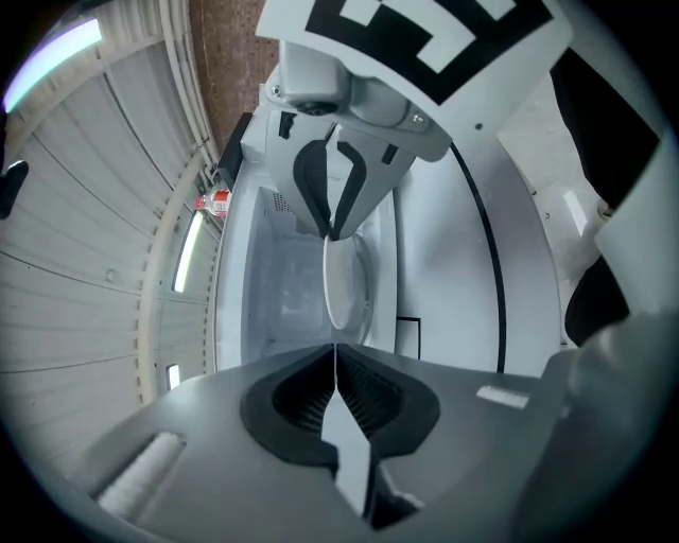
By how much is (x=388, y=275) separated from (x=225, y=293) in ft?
0.76

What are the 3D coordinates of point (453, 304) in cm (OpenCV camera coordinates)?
(13.3, 4.1, 15.8)

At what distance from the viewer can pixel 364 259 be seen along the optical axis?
264 mm

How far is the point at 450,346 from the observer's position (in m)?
0.15

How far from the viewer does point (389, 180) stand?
106 mm

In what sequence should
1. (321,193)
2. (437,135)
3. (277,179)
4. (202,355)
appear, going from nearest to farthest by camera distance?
(437,135)
(277,179)
(321,193)
(202,355)

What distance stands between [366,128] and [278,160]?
0.06 metres

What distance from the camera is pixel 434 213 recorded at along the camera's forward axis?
188 millimetres

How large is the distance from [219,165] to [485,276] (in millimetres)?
320

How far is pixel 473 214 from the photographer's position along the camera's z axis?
13.5cm

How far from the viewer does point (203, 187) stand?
7.125ft

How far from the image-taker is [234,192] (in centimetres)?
18.6

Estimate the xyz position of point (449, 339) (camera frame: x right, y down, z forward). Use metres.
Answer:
(0.130, 0.082, 0.156)

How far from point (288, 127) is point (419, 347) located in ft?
0.92

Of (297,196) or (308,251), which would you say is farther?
(308,251)

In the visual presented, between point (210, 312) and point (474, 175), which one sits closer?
point (474, 175)

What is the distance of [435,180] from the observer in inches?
7.12
